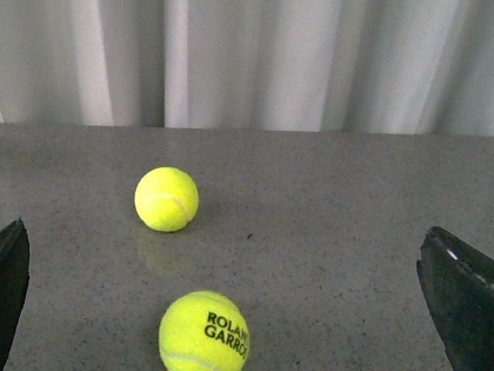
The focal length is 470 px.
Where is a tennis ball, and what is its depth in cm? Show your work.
Pixel: (205, 340)
Endpoints: (162, 360), (243, 320)
Apparent span = sqrt((243 - 162)^2 + (360 - 320)^2) = 90 px
Physical span ≈ 6.6 cm
Depth = focal length * physical span / apparent span = 470 * 6.6 / 90 = 34.5 cm
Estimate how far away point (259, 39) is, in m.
0.647
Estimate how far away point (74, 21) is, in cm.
62.4
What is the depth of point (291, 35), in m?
0.630
